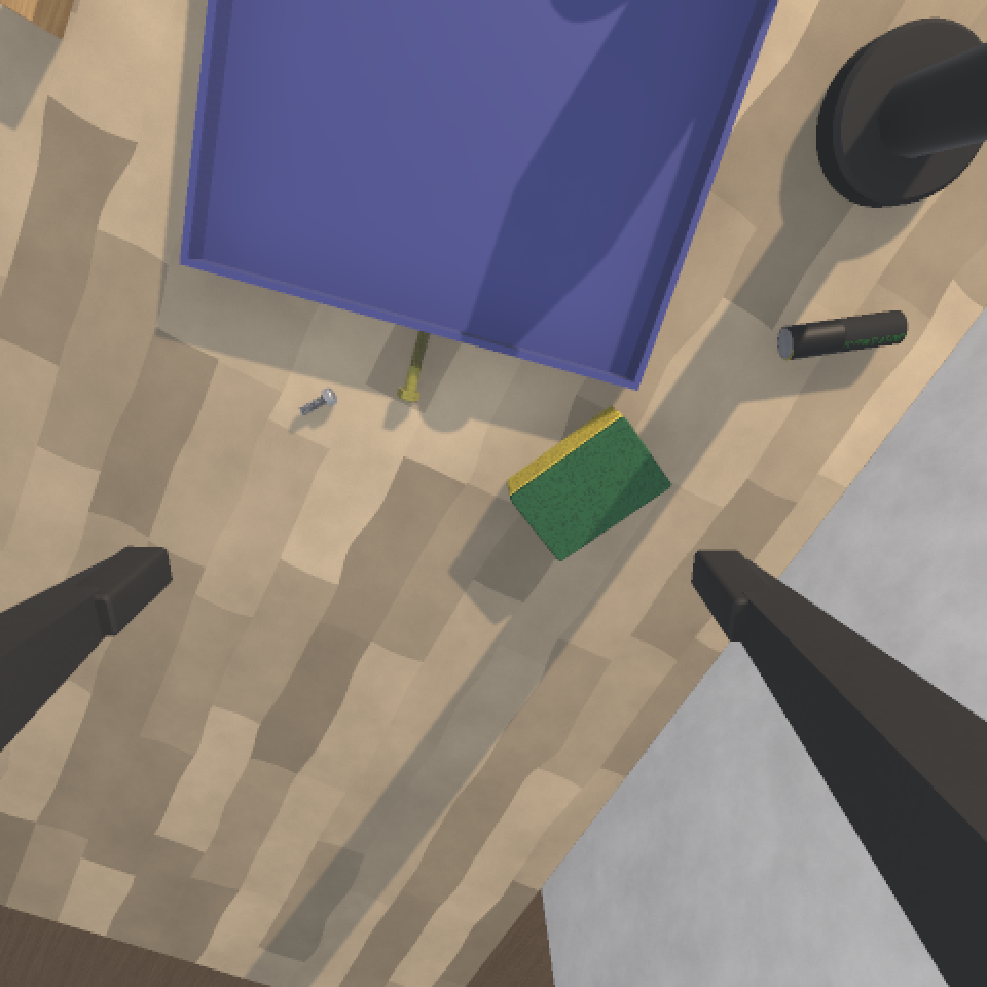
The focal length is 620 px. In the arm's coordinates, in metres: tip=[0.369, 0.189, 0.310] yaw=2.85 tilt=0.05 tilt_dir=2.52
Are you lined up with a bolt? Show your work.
Bolt: pixel (414, 371)
Going straight down, the gripper lands at: (448, 349)
Gap right in the picture ≈ -0.022 m
Gap up in the picture ≈ -0.012 m
Picture right, in the arm's axes = (cos(yaw), sin(yaw)) = (cos(2.85), sin(2.85)) = (-0.958, 0.287)
Picture up, in the arm's axes = (-sin(yaw), cos(yaw)) = (-0.287, -0.958)
Move = gap right × picture right + gap up × picture up = -0.022 × (-0.958, 0.287) + (-0.012) × (-0.287, -0.958) = (0.025, 0.005) m
New position = tip + move = (0.369, 0.189) + (0.025, 0.005) = (0.394, 0.194) m
Distance to move = √(0.025² + 0.005²) = 0.025 m
Lined up (within 0.02 m)? 0.025 ≥ 0.02, so no
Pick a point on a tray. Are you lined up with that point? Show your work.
Tray: pixel (469, 161)
Going straight down, the gripper lands at: (448, 349)
Gap right in the picture ≈ 0.014 m
Gap up in the picture ≈ 0.106 m
Picture right, in the arm's axes = (cos(yaw), sin(yaw)) = (cos(2.85), sin(2.85)) = (-0.958, 0.287)
Picture up, in the arm's axes = (-sin(yaw), cos(yaw)) = (-0.287, -0.958)
Move = gap right × picture right + gap up × picture up = 0.014 × (-0.958, 0.287) + 0.106 × (-0.287, -0.958) = (-0.044, -0.098) m
New position = tip + move = (0.369, 0.189) + (-0.044, -0.098) = (0.325, 0.091) m
Distance to move = √((-0.044)² + (-0.098)²) = 0.107 m
Lined up (within 0.02 m)? 0.107 ≥ 0.02, so no
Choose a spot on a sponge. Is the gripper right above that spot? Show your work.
Sponge: pixel (587, 484)
Going straight down, the gripper lands at: (448, 349)
Gap right in the picture ≈ 0.086 m
Gap up in the picture ≈ -0.080 m
Picture right, in the arm's axes = (cos(yaw), sin(yaw)) = (cos(2.85), sin(2.85)) = (-0.958, 0.287)
Picture up, in the arm's axes = (-sin(yaw), cos(yaw)) = (-0.287, -0.958)
Move = gap right × picture right + gap up × picture up = 0.086 × (-0.958, 0.287) + (-0.080) × (-0.287, -0.958) = (-0.059, 0.101) m
New position = tip + move = (0.369, 0.189) + (-0.059, 0.101) = (0.310, 0.290) m
Distance to move = √((-0.059)² + 0.101²) = 0.117 m
Lined up (within 0.02 m)? 0.117 ≥ 0.02, so no
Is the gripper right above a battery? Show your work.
Battery: pixel (842, 334)
Going straight down, the gripper lands at: (448, 349)
Gap right in the picture ≈ 0.239 m
Gap up in the picture ≈ 0.009 m
Picture right, in the arm's axes = (cos(yaw), sin(yaw)) = (cos(2.85), sin(2.85)) = (-0.958, 0.287)
Picture up, in the arm's axes = (-sin(yaw), cos(yaw)) = (-0.287, -0.958)
Move = gap right × picture right + gap up × picture up = 0.239 × (-0.958, 0.287) + 0.009 × (-0.287, -0.958) = (-0.232, 0.060) m
New position = tip + move = (0.369, 0.189) + (-0.232, 0.060) = (0.137, 0.249) m
Distance to move = √((-0.232)² + 0.060²) = 0.240 m
Lined up (within 0.02 m)? 0.240 ≥ 0.02, so no
